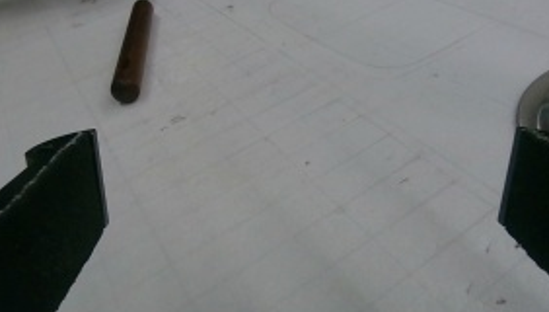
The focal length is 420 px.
the handle near 133,51 observed depth = 27.6 cm
the surface at 197,86 minus the surface at 298,273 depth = 9.9 cm
lens-to-surface at 141,84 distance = 26.8 cm
